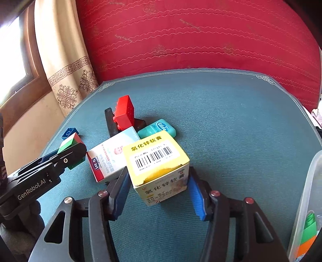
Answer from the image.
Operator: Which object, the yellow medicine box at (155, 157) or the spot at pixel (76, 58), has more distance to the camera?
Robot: The spot at pixel (76, 58)
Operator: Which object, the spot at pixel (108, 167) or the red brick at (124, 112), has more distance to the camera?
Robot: The red brick at (124, 112)
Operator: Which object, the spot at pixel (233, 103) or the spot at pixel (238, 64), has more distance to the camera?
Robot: The spot at pixel (238, 64)
